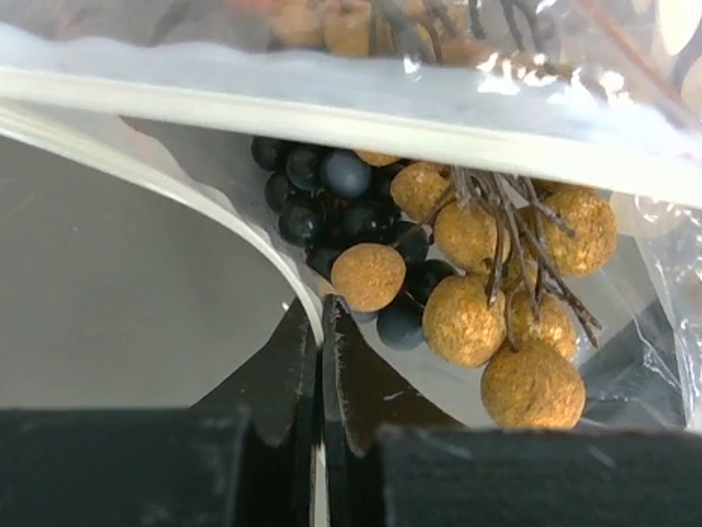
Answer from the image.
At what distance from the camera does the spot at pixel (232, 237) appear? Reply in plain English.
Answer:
Relative to the camera, the spot at pixel (232, 237) sits at a depth of 241 mm.
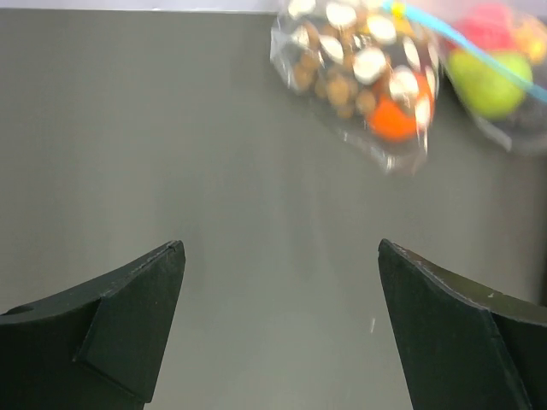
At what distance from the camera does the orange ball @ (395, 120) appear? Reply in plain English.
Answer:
Relative to the camera, the orange ball @ (395, 120) sits at a depth of 342 mm.
